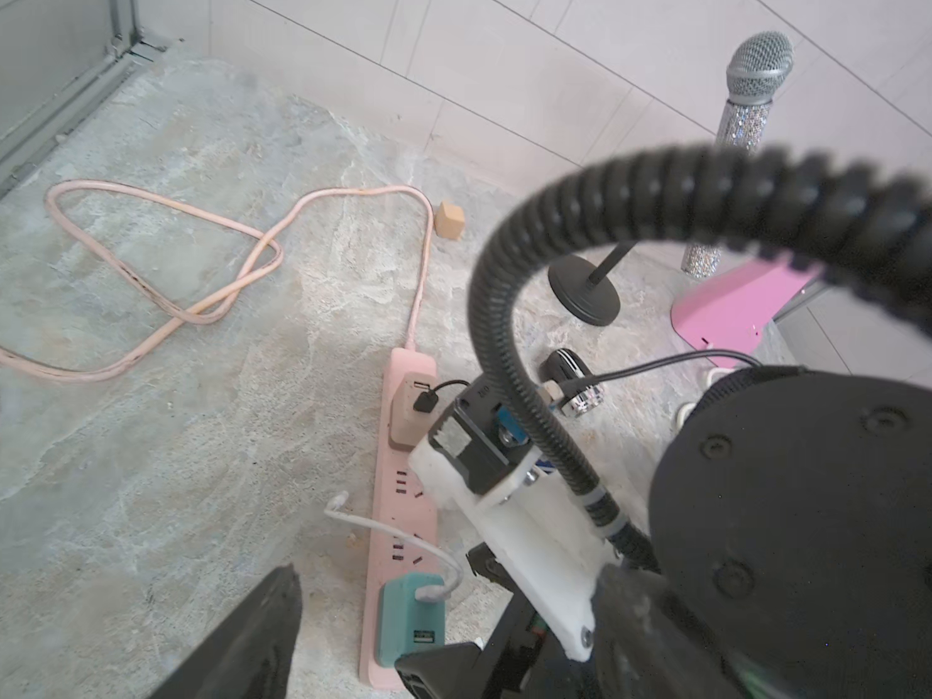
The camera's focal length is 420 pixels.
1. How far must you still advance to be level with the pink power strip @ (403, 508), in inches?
About 6.4 inches
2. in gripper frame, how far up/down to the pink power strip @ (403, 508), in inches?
6.2 inches down
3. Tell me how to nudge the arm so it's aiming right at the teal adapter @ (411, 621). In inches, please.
0.8 inches to the left and 5.8 inches down
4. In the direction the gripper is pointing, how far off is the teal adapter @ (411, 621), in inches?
About 3.1 inches
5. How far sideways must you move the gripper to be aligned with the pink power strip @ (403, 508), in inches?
1.3 inches to the left
